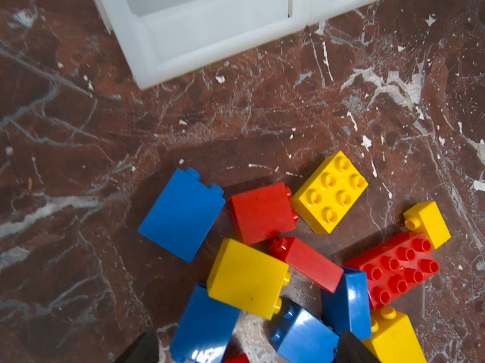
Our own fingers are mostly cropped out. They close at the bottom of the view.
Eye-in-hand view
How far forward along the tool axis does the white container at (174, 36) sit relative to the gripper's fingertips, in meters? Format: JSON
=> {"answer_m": 0.094}
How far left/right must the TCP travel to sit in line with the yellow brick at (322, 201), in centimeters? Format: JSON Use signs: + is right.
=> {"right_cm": 5.3}
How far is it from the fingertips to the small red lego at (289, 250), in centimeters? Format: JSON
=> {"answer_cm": 6.4}
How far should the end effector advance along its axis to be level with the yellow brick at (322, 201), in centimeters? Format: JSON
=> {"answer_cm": 8.4}
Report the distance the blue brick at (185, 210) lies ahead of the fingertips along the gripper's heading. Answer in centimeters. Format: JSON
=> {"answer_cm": 5.6}
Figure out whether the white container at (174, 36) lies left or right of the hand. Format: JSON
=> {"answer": "left"}
